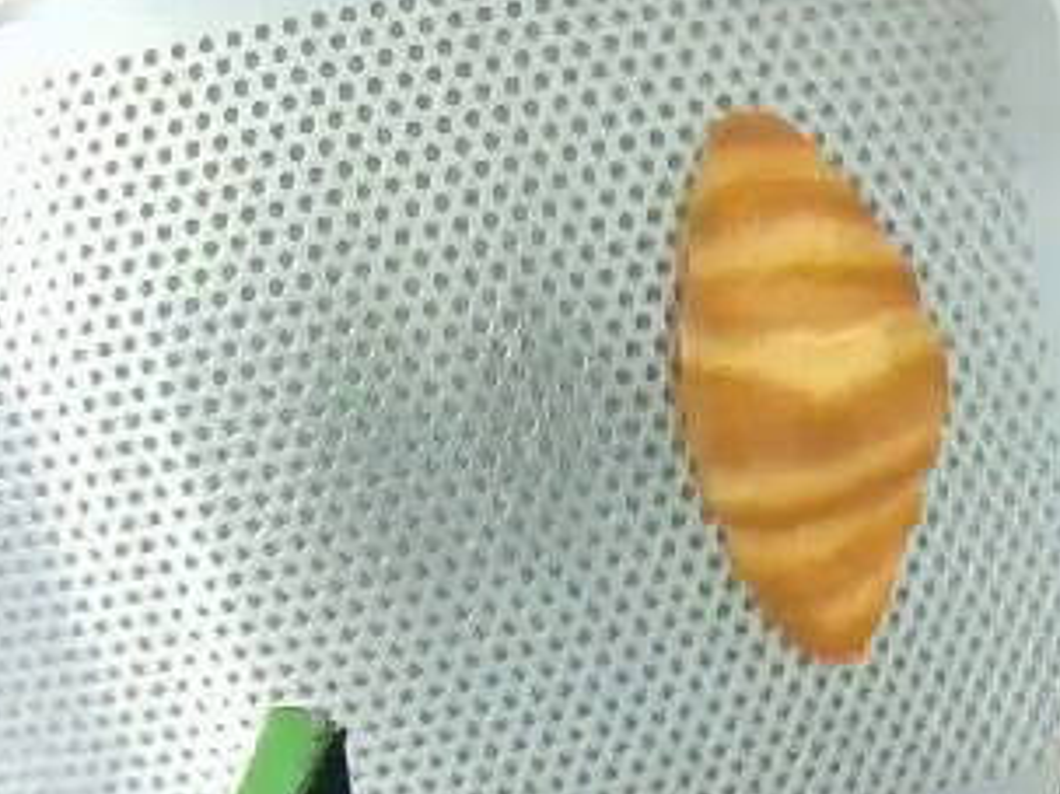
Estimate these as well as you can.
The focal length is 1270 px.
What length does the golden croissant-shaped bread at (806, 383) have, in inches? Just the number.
5.5
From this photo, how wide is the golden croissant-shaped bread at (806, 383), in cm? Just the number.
7.0
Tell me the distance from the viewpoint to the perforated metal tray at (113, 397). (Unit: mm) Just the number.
329
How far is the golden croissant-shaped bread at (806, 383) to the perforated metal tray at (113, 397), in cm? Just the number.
19.2
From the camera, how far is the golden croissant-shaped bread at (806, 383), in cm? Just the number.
30.5
